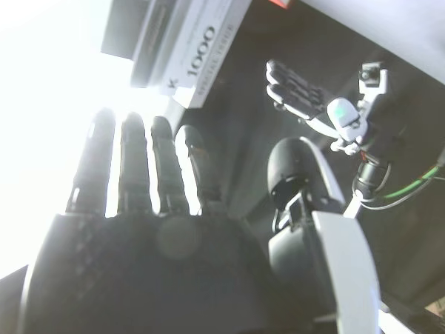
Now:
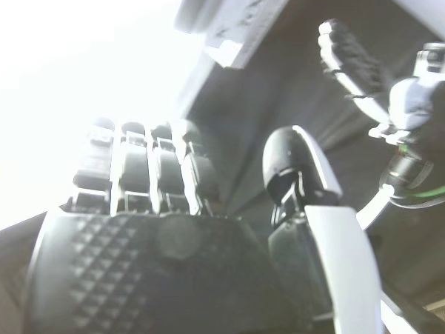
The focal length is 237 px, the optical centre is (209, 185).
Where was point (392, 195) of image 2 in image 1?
[362, 199]
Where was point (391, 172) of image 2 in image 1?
[359, 179]
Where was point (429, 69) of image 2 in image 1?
[367, 86]
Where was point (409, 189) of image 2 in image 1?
[375, 192]
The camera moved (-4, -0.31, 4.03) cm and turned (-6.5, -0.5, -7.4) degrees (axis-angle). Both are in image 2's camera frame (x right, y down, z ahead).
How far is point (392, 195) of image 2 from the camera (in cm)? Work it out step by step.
In image 1: (362, 199)
Lens distortion: too large to triangulate
Depth by eye ≈ 48.1 cm
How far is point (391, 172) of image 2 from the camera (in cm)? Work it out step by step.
In image 1: (359, 179)
Lens distortion: too large to triangulate
Depth by eye ≈ 48.7 cm
